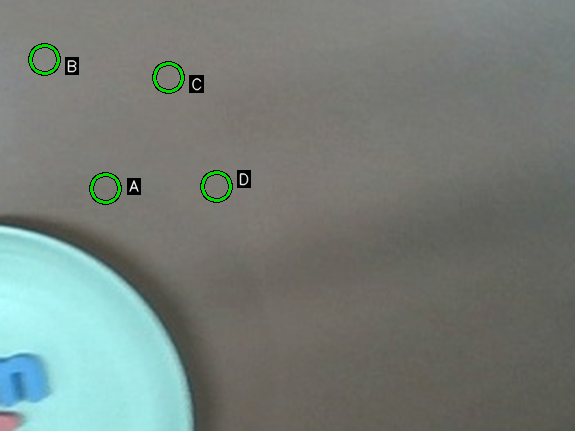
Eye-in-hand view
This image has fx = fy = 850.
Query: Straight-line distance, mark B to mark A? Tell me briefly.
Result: Roughly 6.8 cm.
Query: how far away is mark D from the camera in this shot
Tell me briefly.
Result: I'd say 41.2 cm.
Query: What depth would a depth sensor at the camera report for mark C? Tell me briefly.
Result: 40.2 cm or so.
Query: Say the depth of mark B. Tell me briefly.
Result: About 39.2 cm from the camera.
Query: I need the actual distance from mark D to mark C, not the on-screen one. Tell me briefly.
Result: ~5.7 cm
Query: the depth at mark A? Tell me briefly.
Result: Roughly 40.4 cm.
